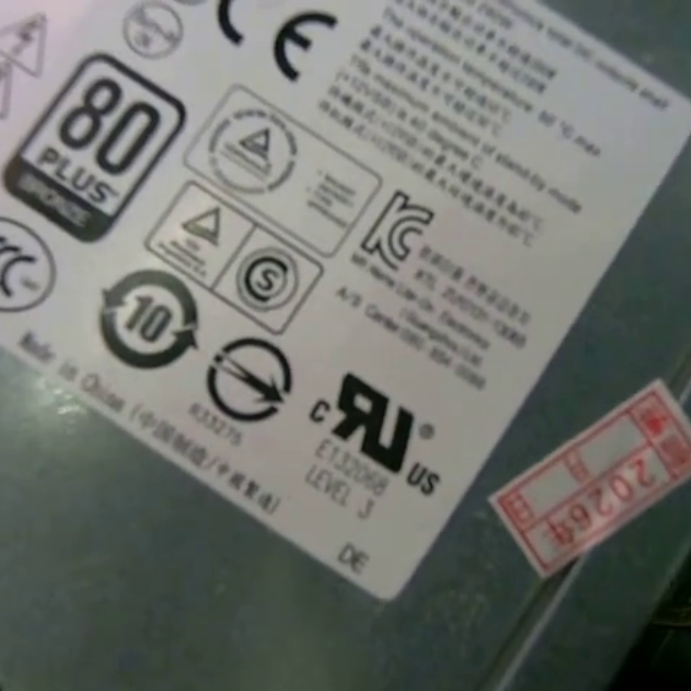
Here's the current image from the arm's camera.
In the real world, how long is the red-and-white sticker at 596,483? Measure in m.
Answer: 0.015 meters
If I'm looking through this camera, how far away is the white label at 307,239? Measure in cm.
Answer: 4.1 centimeters
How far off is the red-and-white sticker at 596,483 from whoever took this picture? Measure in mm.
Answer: 41 millimeters
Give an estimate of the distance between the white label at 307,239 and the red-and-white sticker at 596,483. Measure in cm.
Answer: 2.7 centimeters
